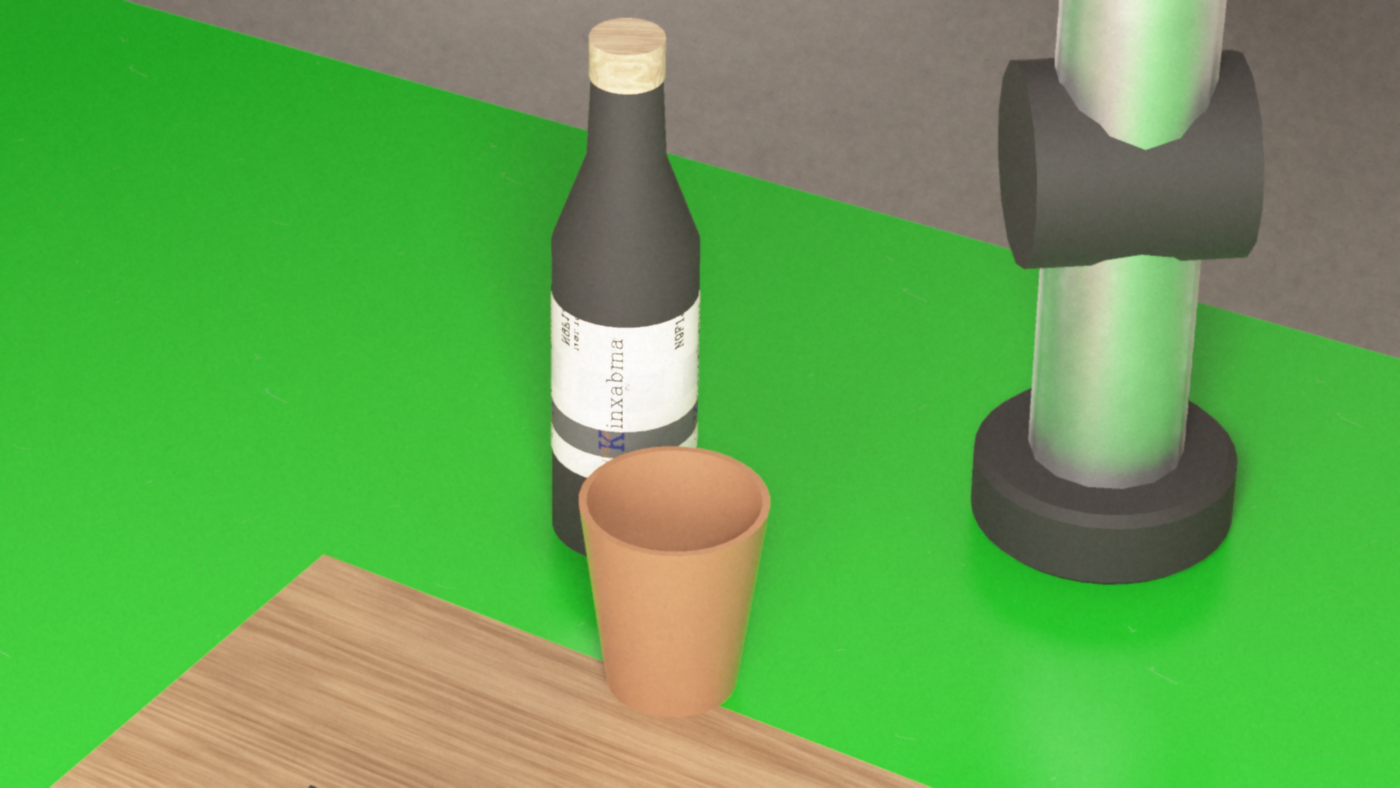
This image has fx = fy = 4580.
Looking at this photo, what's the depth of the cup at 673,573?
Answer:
It's 1.75 m away.
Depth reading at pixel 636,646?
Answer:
Depth: 1.78 m.
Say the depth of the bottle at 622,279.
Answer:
The depth is 1.81 m.
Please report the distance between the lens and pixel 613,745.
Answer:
It's roughly 1.79 m from the lens.
